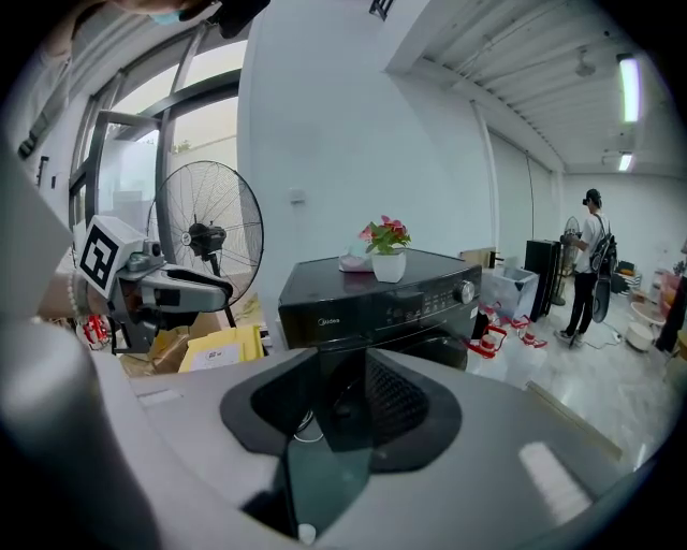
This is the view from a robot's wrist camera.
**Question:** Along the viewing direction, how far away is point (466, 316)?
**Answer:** 0.427 meters.

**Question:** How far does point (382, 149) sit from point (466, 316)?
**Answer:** 1.137 meters.

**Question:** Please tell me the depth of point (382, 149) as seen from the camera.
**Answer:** 0.972 meters.

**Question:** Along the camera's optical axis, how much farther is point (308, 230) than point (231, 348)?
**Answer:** 0.442 meters.

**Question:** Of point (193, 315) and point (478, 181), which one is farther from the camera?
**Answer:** Point (478, 181).

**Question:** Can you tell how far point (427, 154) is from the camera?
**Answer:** 1.032 meters.

